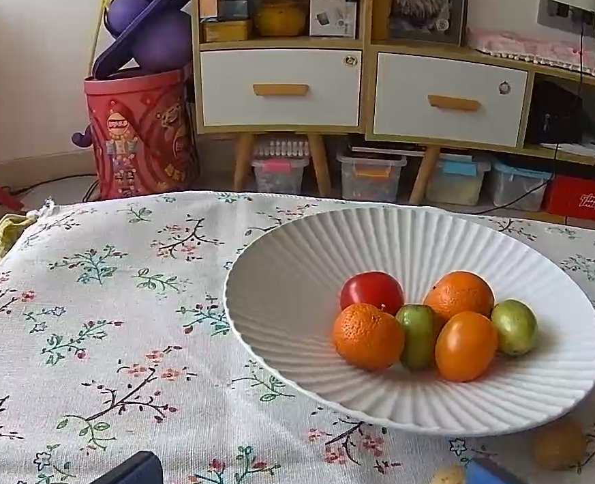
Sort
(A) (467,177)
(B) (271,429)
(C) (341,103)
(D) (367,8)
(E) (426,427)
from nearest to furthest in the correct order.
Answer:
(E) (426,427)
(B) (271,429)
(D) (367,8)
(C) (341,103)
(A) (467,177)

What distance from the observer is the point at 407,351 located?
0.256 meters

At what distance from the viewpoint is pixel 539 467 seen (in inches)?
8.20

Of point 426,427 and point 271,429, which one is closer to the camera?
point 426,427

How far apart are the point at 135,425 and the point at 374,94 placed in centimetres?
102.5

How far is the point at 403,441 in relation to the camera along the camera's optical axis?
0.738 feet

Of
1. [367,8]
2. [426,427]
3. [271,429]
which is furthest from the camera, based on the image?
[367,8]

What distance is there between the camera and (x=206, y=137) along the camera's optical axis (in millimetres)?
1309

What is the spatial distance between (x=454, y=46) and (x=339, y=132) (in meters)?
0.400

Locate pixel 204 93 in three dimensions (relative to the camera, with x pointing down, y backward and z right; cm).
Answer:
(-34.8, -112.9, -21.3)

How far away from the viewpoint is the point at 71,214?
0.412 meters

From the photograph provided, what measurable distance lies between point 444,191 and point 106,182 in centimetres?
86.3

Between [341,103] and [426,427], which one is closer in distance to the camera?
[426,427]

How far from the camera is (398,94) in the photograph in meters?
1.124

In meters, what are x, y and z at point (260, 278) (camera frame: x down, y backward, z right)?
(0.020, -0.289, -0.021)

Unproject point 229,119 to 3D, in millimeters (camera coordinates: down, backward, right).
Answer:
(-288, -1159, -157)

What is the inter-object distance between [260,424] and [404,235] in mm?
177

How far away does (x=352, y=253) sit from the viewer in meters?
0.336

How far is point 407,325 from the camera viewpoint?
25.8 centimetres

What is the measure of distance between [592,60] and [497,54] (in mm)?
266

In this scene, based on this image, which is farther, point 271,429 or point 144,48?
point 144,48

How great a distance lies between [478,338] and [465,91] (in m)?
1.005

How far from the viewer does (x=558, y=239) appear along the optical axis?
441 millimetres
